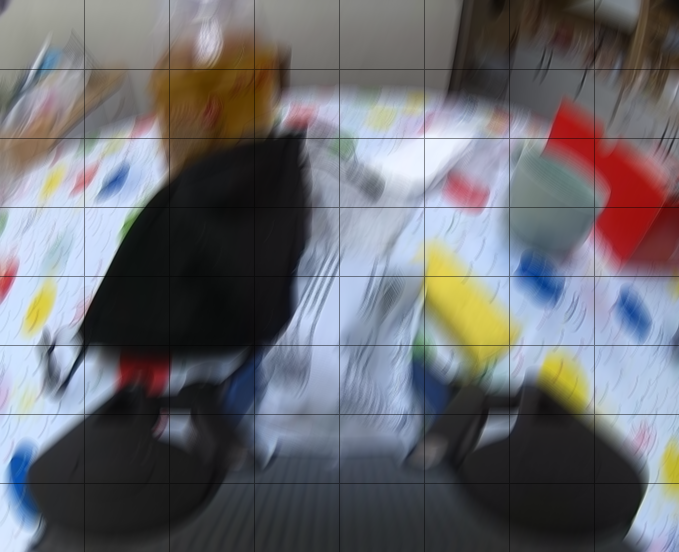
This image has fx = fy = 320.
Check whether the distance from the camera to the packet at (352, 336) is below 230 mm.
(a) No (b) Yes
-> b
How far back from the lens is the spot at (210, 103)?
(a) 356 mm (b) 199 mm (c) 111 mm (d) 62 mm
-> c
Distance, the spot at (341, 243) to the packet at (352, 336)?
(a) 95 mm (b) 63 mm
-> a
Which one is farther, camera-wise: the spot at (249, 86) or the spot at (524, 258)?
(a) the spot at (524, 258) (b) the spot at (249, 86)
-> a
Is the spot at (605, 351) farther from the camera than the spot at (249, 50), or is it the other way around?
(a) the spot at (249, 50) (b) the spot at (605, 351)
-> b
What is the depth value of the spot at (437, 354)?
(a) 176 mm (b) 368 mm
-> a
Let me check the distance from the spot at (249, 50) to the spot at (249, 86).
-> 18 mm
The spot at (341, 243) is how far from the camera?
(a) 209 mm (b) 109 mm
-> a
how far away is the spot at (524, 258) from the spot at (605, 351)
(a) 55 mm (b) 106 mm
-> b
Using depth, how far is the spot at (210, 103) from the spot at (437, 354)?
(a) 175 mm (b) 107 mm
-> a
